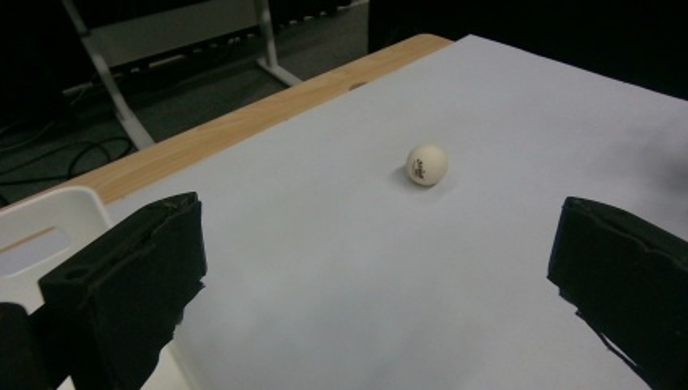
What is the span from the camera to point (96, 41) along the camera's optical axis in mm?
1400

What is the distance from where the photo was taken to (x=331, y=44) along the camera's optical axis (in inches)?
85.85

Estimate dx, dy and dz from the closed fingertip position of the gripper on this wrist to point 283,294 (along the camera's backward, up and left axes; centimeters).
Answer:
(-15.2, -6.7, 5.6)

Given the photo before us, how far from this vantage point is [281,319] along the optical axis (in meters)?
0.252

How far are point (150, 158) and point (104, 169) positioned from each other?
4.9cm

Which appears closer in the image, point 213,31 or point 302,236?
point 302,236

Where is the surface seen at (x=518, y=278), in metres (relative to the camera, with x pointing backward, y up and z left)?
(-0.275, -0.065, -0.136)

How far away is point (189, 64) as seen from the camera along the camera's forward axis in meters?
2.027

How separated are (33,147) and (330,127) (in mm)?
1697

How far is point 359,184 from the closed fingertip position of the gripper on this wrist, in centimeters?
24.1

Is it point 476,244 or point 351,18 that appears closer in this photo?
point 476,244

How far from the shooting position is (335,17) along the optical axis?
253.4cm

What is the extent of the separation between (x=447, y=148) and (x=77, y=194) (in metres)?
0.337

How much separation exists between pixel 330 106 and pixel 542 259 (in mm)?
302

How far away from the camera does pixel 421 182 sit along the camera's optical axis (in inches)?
13.35

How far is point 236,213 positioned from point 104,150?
148.5 centimetres

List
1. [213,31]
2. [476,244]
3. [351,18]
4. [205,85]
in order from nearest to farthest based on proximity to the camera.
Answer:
[476,244] < [213,31] < [205,85] < [351,18]

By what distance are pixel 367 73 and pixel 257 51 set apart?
1.794m

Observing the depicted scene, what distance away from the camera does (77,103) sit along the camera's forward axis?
1.732 metres

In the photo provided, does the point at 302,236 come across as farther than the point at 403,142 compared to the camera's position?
No

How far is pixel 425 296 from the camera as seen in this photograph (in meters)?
0.264

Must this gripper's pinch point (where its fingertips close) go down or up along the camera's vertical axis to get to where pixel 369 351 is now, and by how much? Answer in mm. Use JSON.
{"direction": "down", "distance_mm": 97}

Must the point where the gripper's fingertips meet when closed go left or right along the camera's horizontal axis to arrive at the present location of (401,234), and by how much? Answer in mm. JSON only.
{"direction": "right", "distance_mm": 40}

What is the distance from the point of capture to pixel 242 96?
175.7 cm

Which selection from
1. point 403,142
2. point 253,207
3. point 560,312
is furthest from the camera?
point 403,142

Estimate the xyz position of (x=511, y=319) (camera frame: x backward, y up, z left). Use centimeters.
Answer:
(-25.1, -8.8, -12.0)

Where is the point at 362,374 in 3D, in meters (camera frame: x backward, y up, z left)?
(-0.225, -0.114, -0.012)
